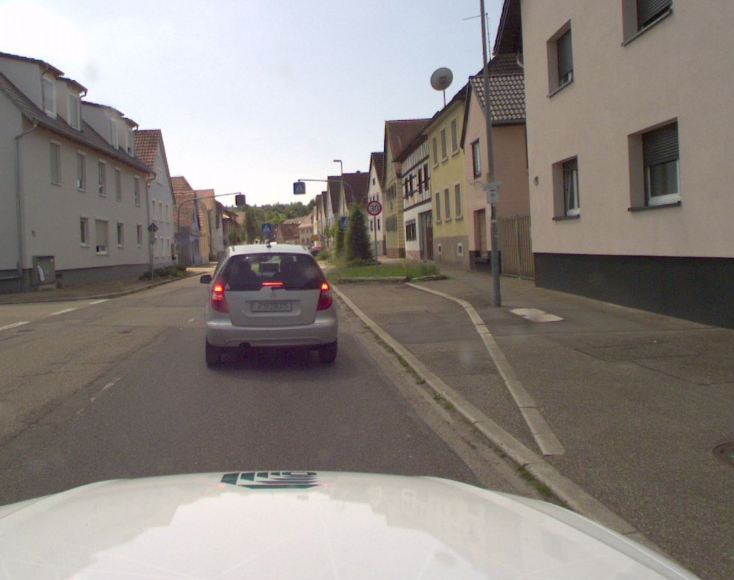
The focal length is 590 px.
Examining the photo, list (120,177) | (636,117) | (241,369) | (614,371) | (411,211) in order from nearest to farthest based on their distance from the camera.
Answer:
(614,371) < (241,369) < (636,117) < (120,177) < (411,211)

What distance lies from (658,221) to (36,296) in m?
18.3

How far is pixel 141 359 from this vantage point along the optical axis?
25.7 ft

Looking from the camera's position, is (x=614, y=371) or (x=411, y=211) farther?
(x=411, y=211)

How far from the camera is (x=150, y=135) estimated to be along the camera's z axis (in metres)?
39.1

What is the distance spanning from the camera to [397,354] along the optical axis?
8.32 m

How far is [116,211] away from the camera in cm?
2978

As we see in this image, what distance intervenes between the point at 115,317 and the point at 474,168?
15.3m

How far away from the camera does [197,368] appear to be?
7.26 meters

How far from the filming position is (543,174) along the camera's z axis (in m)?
15.0

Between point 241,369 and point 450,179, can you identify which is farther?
point 450,179

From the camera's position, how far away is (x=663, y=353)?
742 centimetres

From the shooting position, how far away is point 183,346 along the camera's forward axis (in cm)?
890

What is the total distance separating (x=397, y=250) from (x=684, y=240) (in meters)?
38.0

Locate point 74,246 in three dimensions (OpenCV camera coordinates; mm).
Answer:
(-13051, -1840, 24092)

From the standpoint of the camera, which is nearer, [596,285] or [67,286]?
[596,285]

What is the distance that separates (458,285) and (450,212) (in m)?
11.2

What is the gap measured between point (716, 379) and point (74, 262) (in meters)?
24.1

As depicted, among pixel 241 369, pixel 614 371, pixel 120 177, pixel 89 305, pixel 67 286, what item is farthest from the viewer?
pixel 120 177

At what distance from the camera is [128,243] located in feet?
104

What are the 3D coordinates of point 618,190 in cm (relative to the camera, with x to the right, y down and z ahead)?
(435, -179, 1138)

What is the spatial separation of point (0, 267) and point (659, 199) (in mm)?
20673

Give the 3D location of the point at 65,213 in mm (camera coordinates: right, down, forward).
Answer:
(-13035, -3212, 23271)
